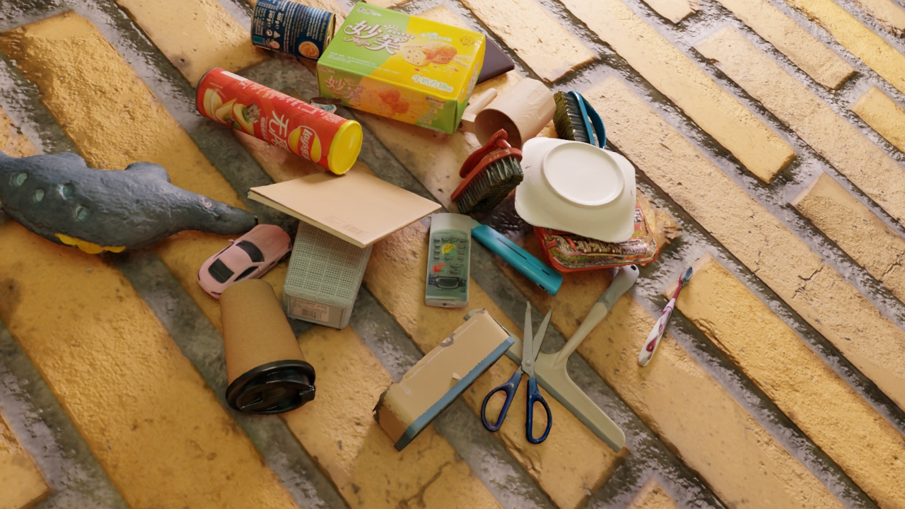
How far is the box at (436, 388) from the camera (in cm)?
72.5
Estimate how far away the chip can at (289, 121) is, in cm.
84.4
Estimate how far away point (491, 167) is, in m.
0.824
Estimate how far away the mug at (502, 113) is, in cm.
97.4
